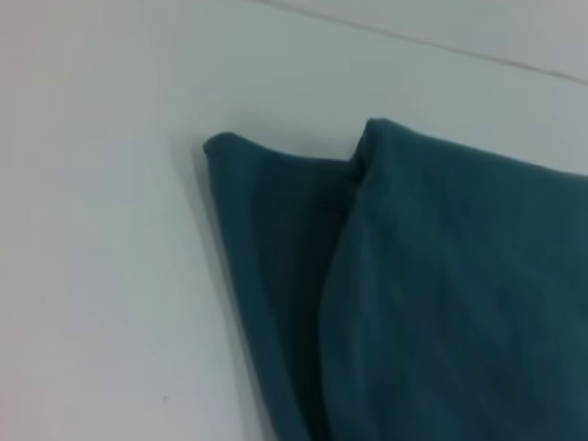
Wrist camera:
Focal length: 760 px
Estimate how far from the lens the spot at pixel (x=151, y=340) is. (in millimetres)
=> 223 mm
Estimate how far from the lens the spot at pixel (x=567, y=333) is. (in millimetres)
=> 273 mm
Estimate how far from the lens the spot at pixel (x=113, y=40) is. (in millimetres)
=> 287 mm
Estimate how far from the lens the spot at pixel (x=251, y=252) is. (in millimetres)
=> 244 mm
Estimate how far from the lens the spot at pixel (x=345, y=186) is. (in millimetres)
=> 277 mm
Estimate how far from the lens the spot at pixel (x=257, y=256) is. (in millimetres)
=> 244 mm
